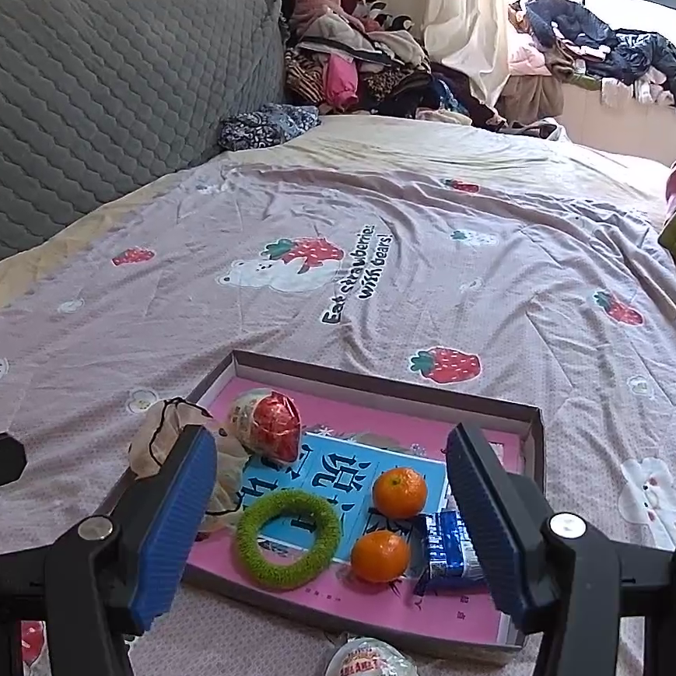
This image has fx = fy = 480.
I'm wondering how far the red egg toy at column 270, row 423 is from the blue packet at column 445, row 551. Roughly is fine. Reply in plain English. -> Close to 6 inches.
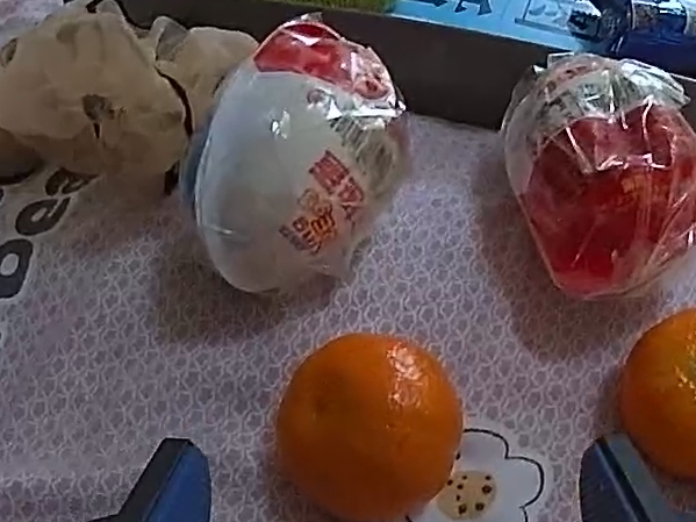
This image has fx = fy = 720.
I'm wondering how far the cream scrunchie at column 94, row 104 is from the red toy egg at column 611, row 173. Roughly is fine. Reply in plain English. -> Close to 5 inches.
